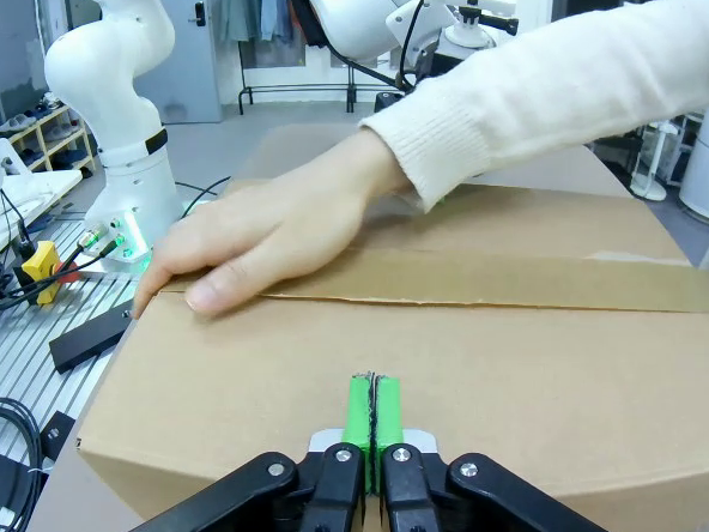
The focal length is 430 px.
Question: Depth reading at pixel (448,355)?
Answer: 175 mm

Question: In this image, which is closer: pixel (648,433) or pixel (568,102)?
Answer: pixel (648,433)

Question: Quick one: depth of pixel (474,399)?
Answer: 157 mm

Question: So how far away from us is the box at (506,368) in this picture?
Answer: 169 mm

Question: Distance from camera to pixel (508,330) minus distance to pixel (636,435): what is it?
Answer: 50 mm

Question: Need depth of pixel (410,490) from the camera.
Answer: 91 mm

